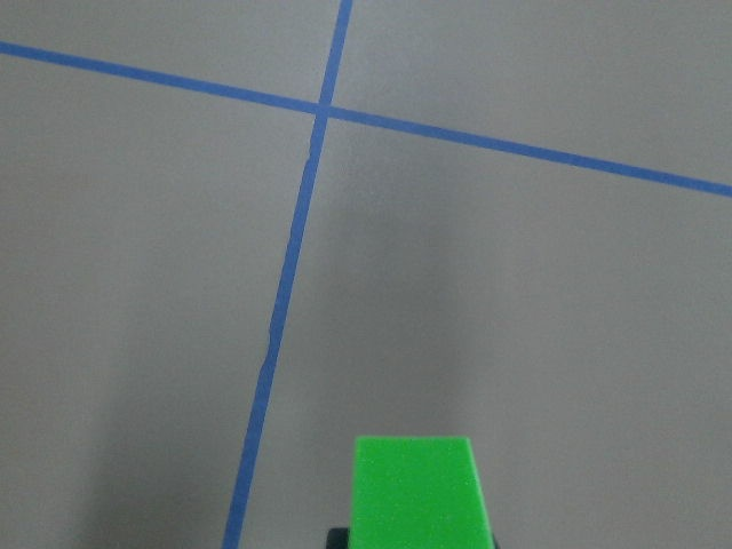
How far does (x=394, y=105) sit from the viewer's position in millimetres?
431

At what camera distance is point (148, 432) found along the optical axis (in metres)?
0.35

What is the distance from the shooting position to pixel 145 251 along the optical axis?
381 millimetres

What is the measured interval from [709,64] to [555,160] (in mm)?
186

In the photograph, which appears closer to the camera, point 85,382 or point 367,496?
point 367,496

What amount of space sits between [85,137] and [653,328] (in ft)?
1.49

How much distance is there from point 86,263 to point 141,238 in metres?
0.04

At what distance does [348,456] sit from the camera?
35.9 centimetres

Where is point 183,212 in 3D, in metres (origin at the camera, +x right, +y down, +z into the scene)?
(-0.136, -0.045, 0.391)

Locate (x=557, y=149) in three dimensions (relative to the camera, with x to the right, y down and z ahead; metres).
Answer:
(0.156, -0.102, 0.435)

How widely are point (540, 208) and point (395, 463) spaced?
0.33 meters

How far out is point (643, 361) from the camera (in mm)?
397

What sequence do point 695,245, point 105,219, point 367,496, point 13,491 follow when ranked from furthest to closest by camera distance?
point 695,245 > point 105,219 > point 13,491 > point 367,496

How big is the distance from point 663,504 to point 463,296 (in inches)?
7.96

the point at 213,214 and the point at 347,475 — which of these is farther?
the point at 213,214

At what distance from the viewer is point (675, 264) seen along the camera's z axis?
0.42 m

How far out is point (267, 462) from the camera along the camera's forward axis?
35.3 centimetres

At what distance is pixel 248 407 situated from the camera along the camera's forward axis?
36.1cm

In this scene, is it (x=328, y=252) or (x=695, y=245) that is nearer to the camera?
(x=328, y=252)

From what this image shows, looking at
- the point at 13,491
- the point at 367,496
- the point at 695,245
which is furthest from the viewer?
the point at 695,245

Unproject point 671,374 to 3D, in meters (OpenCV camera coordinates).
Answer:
(0.229, 0.077, 0.397)

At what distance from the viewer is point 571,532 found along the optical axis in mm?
362

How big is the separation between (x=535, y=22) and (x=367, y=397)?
35.5 centimetres
